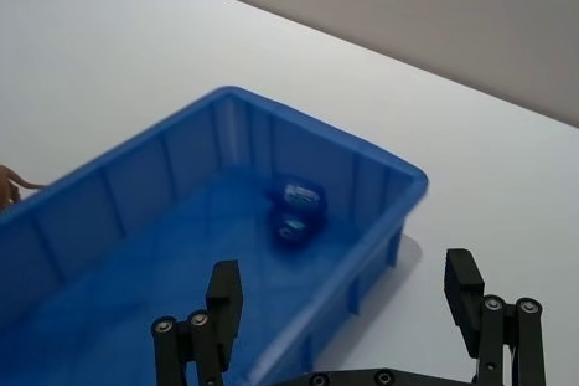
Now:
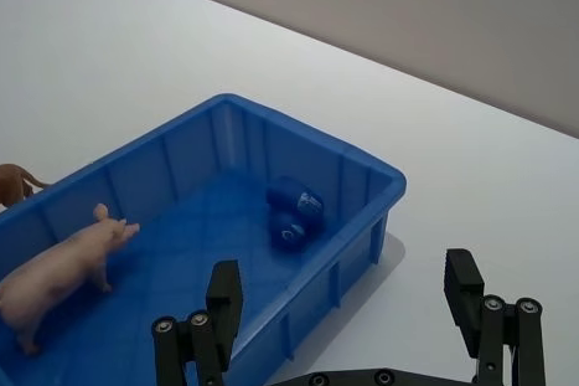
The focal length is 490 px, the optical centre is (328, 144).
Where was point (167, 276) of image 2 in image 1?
[171, 283]
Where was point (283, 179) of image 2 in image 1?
[292, 178]
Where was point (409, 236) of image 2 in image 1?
[426, 237]
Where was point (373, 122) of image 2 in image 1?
[379, 115]
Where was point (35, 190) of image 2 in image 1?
[22, 192]
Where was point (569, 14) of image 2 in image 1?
out of view
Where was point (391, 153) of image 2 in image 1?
[399, 148]
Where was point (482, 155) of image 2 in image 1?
[493, 150]
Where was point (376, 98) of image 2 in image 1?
[380, 90]
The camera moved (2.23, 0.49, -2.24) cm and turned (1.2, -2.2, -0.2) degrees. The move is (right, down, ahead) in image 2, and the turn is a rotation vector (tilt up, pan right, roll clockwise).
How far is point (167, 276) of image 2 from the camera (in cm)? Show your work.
Same point in image 1: (171, 283)
Lens distortion: small
With the camera's turn undone = (171, 283) rotated by (-1.2, 2.2, 0.2) degrees = (190, 292)
Disparity in x = 190 − 167 = 23 px
Pixels from centre = 190 − 328 = -138 px
Depth = (focal length × move right − pixels from centre × move ahead) / disparity = (490 × 2.23 − (-138) × (-2.24)) / 23 = (1092.7 − 309.12) / 23 = 783.58 / 23 = 34.1 cm
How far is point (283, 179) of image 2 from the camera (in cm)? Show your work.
Same point in image 1: (292, 178)
Lens distortion: small
With the camera's turn undone = (292, 178) rotated by (-1.2, 2.2, 0.2) degrees = (311, 188)
Disparity in x = 311 − 283 = 28 px
Pixels from centre = 311 − 328 = -17 px
Depth = (focal length × move right − pixels from centre × move ahead) / disparity = (490 × 2.23 − (-17) × (-2.24)) / 28 = (1092.7 − 38.08) / 28 = 1054.62 / 28 = 37.7 cm
